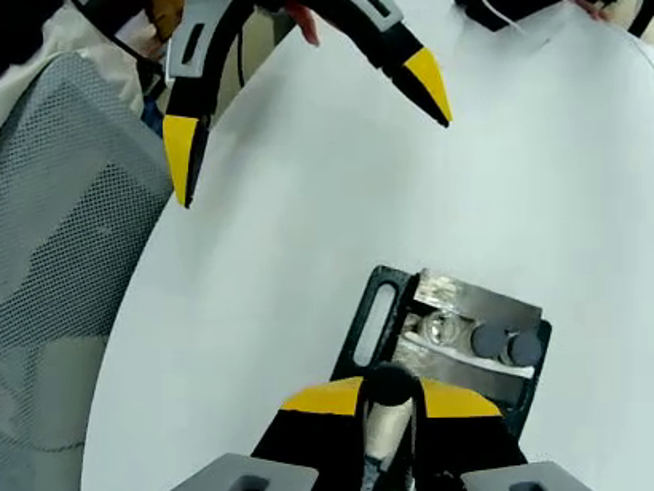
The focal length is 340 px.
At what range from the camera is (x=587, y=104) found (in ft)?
0.848

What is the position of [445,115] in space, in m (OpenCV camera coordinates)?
(0.069, -0.077, 0.181)

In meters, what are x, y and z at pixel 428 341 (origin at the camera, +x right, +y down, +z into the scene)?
(0.053, 0.052, 0.170)

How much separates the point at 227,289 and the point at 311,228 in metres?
0.077

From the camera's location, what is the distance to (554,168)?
0.241m

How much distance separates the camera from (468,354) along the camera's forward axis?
0.164 metres

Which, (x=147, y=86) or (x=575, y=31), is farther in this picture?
(x=147, y=86)

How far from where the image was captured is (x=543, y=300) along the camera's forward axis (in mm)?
210

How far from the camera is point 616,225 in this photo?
21.7 centimetres

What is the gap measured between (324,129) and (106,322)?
274mm

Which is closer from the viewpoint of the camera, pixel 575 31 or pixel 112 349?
pixel 112 349

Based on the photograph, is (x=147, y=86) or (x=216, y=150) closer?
(x=216, y=150)

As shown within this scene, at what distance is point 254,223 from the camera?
25.5 cm

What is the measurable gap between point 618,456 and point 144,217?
0.463m

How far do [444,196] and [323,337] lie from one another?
13.6 cm

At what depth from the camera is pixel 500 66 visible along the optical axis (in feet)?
0.929

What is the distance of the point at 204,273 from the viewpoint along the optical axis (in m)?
0.247

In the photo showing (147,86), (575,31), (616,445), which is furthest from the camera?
(147,86)

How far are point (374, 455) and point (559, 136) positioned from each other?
0.307 meters

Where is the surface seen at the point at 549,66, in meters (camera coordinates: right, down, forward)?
(0.243, -0.201, 0.279)

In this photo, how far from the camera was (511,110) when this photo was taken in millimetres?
263

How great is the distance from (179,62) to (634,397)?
401 millimetres

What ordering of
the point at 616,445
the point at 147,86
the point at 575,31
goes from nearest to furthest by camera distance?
the point at 616,445 < the point at 575,31 < the point at 147,86
